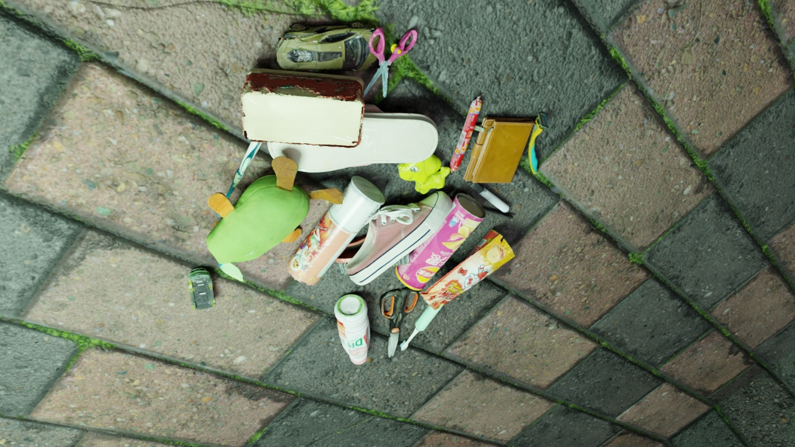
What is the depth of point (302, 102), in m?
0.765
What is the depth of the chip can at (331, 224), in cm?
102.4
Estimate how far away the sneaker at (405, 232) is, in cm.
103.5
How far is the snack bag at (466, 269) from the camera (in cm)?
119.0
